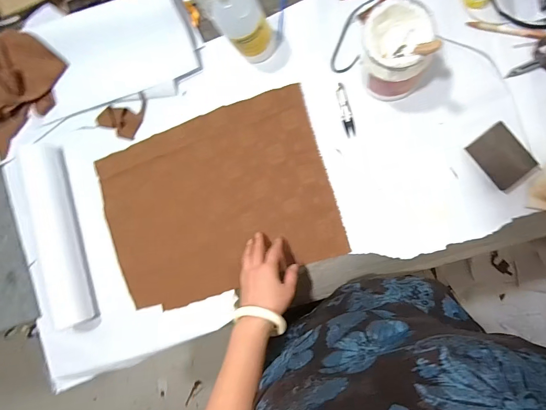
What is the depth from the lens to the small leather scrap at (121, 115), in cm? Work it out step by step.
Edges: (141, 91), (118, 137)
True size across the view: about 10.7 cm
Apparent size = sqrt((141 - 118)^2 + (137 - 91)^2) = 51 px
Focal length: about 330 px
Distance = focal length * true size / apparent size = 330 * 10.7 / 51 = 69.2 cm
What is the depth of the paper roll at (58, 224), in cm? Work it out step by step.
Edges: (35, 144), (76, 325)
True size across the view: about 37.9 cm
Apparent size = sqrt((76 - 35)^2 + (325 - 144)^2) = 186 px
Distance = focal length * true size / apparent size = 330 * 37.9 / 186 = 67.2 cm
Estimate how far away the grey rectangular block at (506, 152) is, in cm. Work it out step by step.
Edges: (483, 132), (524, 180)
True size across the view: about 11.2 cm
Apparent size = sqrt((524 - 483)^2 + (180 - 132)^2) = 63 px
Distance = focal length * true size / apparent size = 330 * 11.2 / 63 = 58.7 cm
